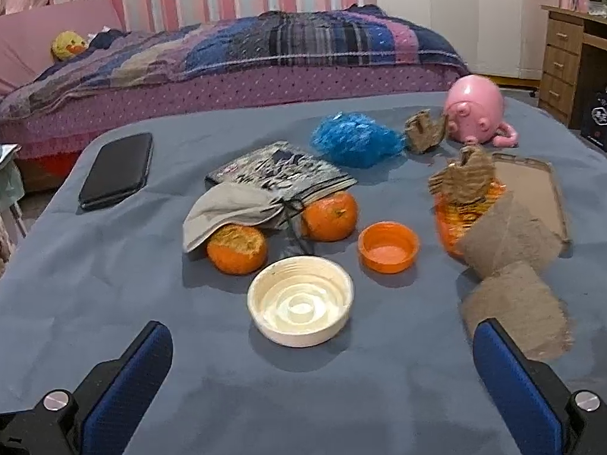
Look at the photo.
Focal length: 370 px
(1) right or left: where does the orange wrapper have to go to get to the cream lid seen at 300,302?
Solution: left
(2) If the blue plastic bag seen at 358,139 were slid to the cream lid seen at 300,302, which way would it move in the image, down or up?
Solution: down
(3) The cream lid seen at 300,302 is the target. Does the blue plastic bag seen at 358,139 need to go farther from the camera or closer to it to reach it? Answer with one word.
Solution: closer
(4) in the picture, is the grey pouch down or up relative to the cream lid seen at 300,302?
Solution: up
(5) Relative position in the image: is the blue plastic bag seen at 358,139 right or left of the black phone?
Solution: right
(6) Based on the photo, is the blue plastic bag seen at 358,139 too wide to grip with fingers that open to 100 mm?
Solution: no
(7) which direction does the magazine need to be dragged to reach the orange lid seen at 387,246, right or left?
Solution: right
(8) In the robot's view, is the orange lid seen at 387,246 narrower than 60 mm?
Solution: yes
